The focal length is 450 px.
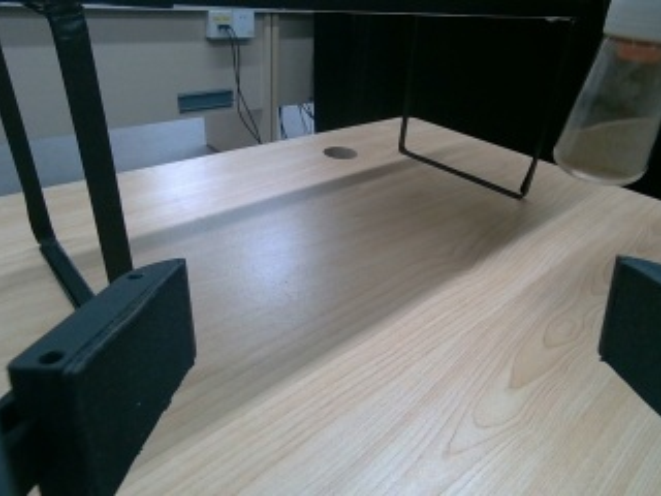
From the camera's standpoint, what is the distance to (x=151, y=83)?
5.122 ft

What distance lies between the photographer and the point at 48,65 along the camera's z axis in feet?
4.464

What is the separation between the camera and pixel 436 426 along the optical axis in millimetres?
244

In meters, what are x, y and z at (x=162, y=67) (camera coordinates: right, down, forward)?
(-0.576, -0.620, 1.557)

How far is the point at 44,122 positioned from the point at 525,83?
1.421 meters

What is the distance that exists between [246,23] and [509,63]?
981 mm

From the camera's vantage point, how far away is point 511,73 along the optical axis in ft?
3.786

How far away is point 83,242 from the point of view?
15.52 inches

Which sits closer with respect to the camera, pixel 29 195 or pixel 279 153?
pixel 29 195

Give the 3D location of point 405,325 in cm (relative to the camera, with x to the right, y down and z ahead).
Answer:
(5.4, 5.5, 31.8)

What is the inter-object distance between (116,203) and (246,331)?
14.3 cm

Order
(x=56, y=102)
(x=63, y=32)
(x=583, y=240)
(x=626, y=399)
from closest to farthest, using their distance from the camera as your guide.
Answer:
1. (x=63, y=32)
2. (x=626, y=399)
3. (x=583, y=240)
4. (x=56, y=102)

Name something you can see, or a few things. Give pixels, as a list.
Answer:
- jar (622, 114)

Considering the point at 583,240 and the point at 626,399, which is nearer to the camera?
the point at 626,399

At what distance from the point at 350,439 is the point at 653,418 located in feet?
0.592

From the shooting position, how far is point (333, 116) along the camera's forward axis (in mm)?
1728

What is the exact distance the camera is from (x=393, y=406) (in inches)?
10.03

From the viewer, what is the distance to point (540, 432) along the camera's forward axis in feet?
0.796
